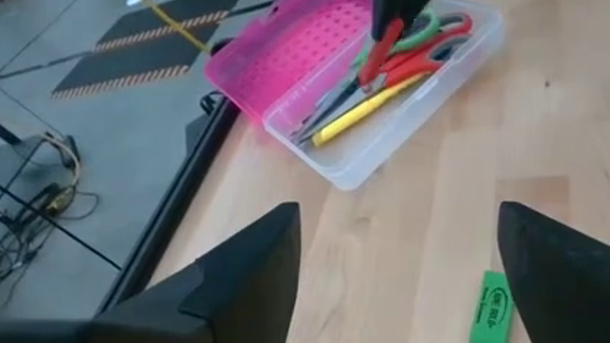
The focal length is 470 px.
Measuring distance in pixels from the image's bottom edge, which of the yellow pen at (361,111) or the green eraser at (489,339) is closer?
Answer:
the green eraser
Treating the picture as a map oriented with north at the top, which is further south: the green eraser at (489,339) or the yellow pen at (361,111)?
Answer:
the green eraser
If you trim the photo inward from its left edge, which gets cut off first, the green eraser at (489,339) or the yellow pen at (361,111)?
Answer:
the yellow pen
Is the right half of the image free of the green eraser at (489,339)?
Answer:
no
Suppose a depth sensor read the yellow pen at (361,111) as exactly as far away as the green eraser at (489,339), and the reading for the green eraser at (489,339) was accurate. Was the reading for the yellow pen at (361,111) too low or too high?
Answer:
too low
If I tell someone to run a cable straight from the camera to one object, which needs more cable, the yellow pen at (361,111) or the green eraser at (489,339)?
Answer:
the yellow pen
